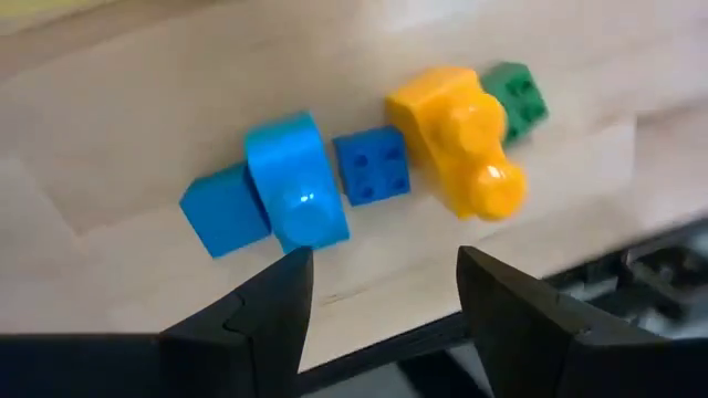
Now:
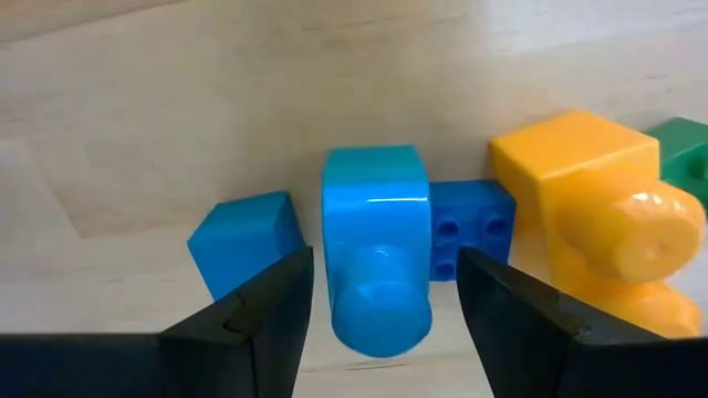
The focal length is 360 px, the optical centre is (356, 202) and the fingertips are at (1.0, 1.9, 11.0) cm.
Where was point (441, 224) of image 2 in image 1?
[356, 158]
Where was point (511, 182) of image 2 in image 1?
[402, 119]
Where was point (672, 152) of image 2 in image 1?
[498, 81]
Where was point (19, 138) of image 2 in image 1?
[13, 155]
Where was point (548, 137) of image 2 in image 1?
[419, 85]
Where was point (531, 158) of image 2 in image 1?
[407, 98]
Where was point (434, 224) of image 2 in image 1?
[342, 158]
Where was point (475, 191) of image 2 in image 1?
[378, 133]
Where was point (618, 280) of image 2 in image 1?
[467, 155]
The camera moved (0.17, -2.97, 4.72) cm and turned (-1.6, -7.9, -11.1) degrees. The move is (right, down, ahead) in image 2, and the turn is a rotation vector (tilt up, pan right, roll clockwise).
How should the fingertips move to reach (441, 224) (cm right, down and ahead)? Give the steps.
Same point in image 1: (356, 158)
Lens distortion: small
Corrected for the turn = (356, 158) rotated by (1.6, 7.9, 11.1) degrees = (415, 153)
Parallax in y = 153 - 224 = -71 px
Pixels from centre = 153 - 202 = -49 px
Depth = (focal length * move down - pixels from centre * move ahead) / parallax = (360 * (-2.97) - (-49) * 4.72) / (-71) = (-1069.2 - (-231.28)) / (-71) = -837.92 / (-71) = 11.8 cm
Right of the camera = (x - centre x) * depth / focal length = (441 - 356) * 11.8 / 360 = 2.8 cm
Down from the camera = (y - centre y) * depth / focal length = (224 - 202) * 11.8 / 360 = 0.7 cm
From the fingertips = (right, down, depth) - fingertips = (2.8, 0.7, 11.8) - (1.0, 1.9, 11.0) = (1.8, -1.2, 0.8) cm
Between the fingers? maybe
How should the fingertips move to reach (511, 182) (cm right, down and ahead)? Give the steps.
Same point in image 1: (402, 119)
Lens distortion: small
Corrected for the turn = (402, 119) rotated by (1.6, 7.9, 11.1) degrees = (471, 121)
Parallax in y = 121 - 182 = -61 px
Pixels from centre = 121 - 202 = -81 px
Depth = (focal length * move down - pixels from centre * move ahead) / parallax = (360 * (-2.97) - (-81) * 4.72) / (-61) = (-1069.2 - (-382.32)) / (-61) = -686.88 / (-61) = 11.3 cm
Right of the camera = (x - centre x) * depth / focal length = (511 - 356) * 11.3 / 360 = 4.9 cm
Down from the camera = (y - centre y) * depth / focal length = (182 - 202) * 11.3 / 360 = -0.6 cm
From the fingertips = (right, down, depth) - fingertips = (4.9, -0.6, 11.3) - (1.0, 1.9, 11.0) = (3.9, -2.5, 0.3) cm
Between the fingers? no
